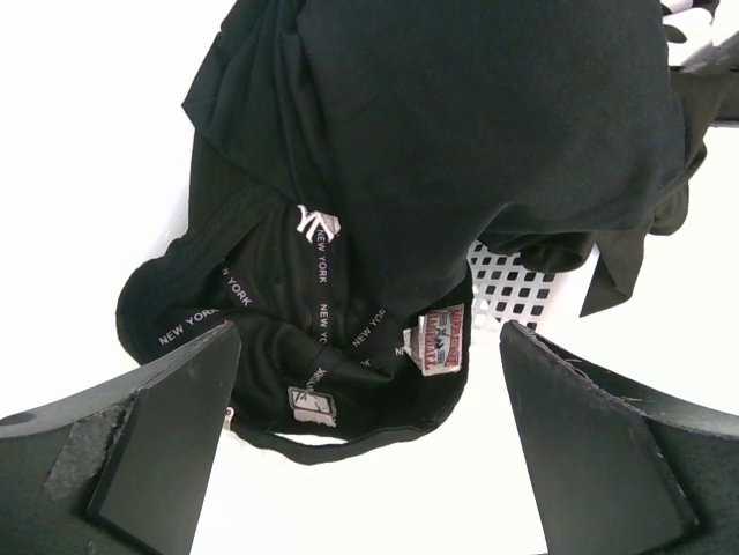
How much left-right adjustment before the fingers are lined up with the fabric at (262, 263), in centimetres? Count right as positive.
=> -6.9
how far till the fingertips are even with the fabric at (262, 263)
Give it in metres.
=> 0.113
